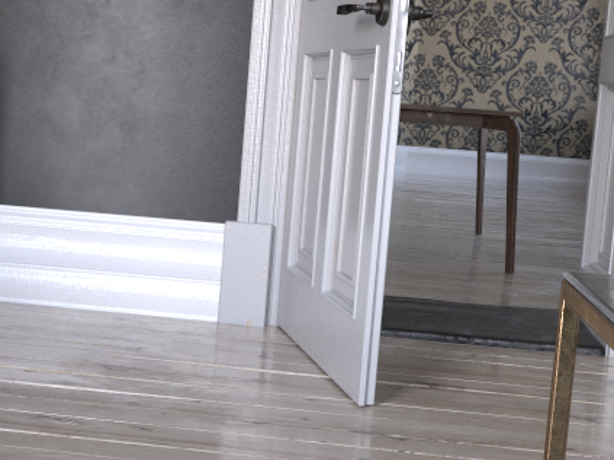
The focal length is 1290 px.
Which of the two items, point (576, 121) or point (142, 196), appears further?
point (576, 121)

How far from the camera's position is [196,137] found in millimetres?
4231

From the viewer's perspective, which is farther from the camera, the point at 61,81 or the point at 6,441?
the point at 61,81

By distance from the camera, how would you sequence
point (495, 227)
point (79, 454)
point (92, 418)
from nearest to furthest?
point (79, 454)
point (92, 418)
point (495, 227)

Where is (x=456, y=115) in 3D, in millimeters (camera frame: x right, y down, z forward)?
(713, -551, 6276)

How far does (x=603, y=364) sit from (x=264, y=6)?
1550 mm

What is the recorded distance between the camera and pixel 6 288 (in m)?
4.27

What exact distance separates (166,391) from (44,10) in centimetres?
159

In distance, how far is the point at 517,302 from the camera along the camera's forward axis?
5273 mm

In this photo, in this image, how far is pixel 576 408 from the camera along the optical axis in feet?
11.4

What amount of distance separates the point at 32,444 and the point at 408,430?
2.99ft

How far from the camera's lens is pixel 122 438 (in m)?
2.76

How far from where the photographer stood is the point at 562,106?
43.0 feet

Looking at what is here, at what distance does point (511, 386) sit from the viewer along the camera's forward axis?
12.0 feet

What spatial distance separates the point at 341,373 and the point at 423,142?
993 cm

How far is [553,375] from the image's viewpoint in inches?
67.0

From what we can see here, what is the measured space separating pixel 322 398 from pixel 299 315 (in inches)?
25.6

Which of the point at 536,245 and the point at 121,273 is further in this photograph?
the point at 536,245

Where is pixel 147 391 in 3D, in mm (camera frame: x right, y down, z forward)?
(-401, 405, 3214)

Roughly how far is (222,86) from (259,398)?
132 centimetres

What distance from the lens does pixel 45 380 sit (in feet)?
10.6

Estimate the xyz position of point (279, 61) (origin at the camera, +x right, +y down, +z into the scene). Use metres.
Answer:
(-0.09, -0.55, 4.19)

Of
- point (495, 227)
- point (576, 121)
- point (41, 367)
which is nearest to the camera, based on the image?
point (41, 367)
